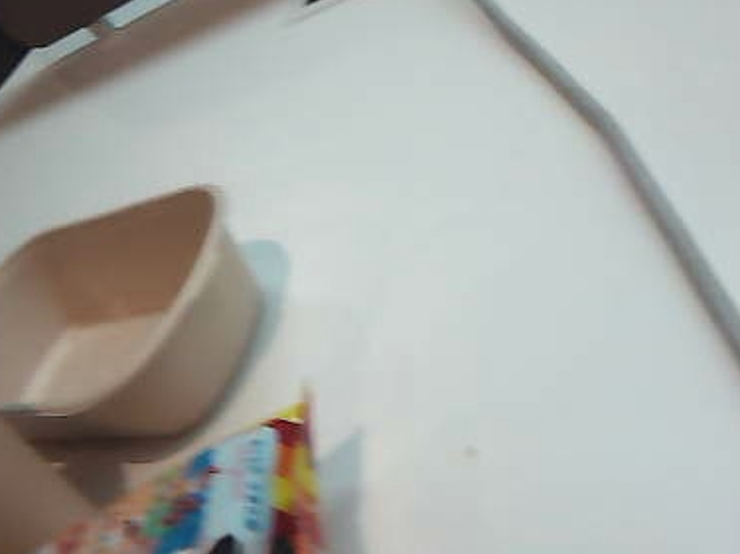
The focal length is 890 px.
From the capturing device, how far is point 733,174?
28.2 centimetres

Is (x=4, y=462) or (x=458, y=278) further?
(x=458, y=278)

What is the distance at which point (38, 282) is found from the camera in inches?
18.20

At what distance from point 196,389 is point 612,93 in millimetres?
195

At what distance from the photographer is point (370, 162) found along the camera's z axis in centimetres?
41.5

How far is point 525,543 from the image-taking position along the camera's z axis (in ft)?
0.802

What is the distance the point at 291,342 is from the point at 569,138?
0.442ft

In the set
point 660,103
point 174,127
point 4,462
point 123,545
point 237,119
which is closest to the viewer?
point 123,545

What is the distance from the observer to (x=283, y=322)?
373 millimetres

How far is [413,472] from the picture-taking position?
282mm

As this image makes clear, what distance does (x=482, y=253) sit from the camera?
0.328 meters

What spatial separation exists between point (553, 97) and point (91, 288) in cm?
25.1

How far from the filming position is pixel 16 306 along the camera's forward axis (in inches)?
17.96

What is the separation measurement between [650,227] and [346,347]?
4.63 inches

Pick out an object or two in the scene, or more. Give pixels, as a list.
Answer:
- grey cable (675, 235)

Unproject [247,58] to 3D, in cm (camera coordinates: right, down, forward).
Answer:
(-8.3, -14.9, 59.9)

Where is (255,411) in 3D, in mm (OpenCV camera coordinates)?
(-44, 51, 346)
